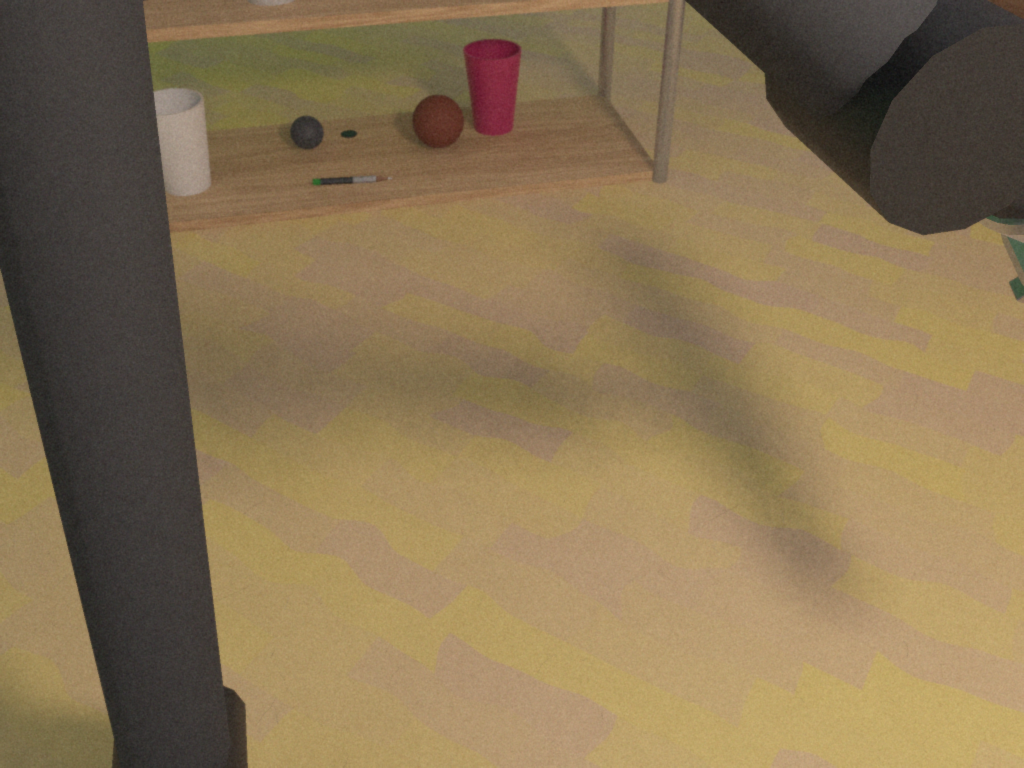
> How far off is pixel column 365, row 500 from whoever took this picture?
80.4 centimetres.
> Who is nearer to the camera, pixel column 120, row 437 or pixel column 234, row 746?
Pixel column 120, row 437.
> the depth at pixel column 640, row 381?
92.3 centimetres.
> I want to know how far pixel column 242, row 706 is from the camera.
51.2 centimetres.
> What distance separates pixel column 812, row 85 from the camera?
28.6 centimetres.
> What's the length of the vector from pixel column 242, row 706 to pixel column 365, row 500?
30.2 centimetres.
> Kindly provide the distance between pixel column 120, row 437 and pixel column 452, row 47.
139.5 centimetres.
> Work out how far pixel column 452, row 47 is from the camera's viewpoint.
159.6 centimetres.
